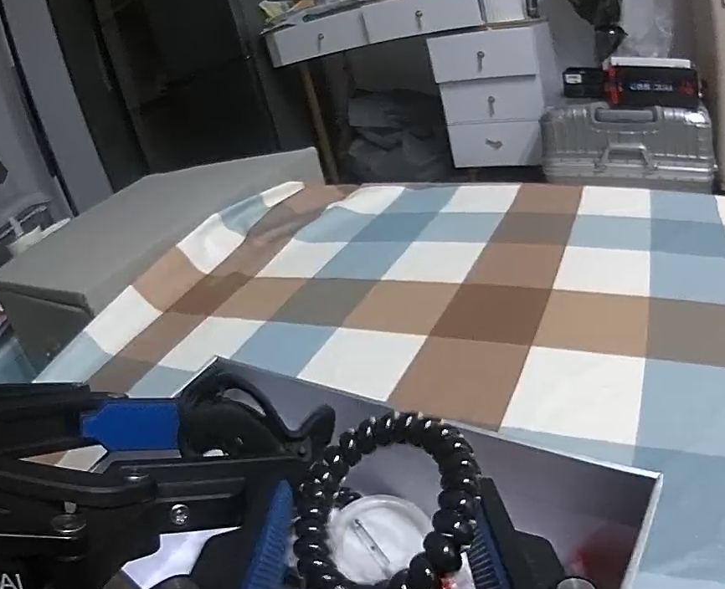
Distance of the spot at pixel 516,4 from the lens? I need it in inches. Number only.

54.4

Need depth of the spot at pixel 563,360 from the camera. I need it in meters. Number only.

0.258

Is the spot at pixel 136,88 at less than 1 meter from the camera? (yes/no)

No.

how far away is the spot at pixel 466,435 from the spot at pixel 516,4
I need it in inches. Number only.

63.9

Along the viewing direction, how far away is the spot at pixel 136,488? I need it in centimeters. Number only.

9.7

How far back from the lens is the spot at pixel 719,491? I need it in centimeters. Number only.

16.1

